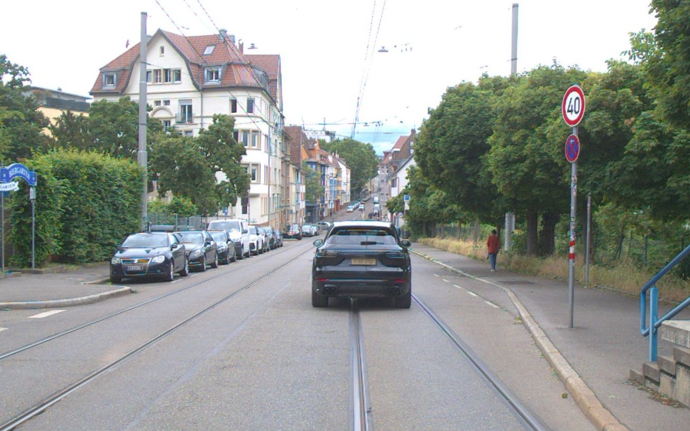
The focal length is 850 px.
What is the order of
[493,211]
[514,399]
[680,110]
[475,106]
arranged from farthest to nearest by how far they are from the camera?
[493,211] → [475,106] → [680,110] → [514,399]

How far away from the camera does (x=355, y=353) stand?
36.4 ft

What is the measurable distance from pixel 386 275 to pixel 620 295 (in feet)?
24.4

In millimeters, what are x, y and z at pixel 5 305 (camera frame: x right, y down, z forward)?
(-6150, 1562, 15632)

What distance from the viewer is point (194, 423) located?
6976 millimetres

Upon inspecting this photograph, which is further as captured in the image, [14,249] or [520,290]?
[14,249]

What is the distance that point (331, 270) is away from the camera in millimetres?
15876

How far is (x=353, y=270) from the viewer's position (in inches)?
619

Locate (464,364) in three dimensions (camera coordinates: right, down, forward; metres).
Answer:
(1.42, 1.69, 10.08)

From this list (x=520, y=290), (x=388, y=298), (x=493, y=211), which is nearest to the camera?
(x=388, y=298)

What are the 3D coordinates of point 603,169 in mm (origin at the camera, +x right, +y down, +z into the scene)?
(5573, -942, 18208)

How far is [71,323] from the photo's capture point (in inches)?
557

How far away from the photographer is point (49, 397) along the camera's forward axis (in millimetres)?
8081

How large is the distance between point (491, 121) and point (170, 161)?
117ft

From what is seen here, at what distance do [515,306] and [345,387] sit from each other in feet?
31.4

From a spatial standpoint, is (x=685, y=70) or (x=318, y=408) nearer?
(x=318, y=408)

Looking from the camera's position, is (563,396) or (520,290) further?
(520,290)

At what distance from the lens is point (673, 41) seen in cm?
1058

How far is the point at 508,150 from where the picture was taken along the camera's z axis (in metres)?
24.2

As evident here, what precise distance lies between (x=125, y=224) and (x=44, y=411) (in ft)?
92.4

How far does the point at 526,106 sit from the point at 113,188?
16.6m

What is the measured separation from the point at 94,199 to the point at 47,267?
12.6 ft

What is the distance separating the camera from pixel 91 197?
98.8 ft
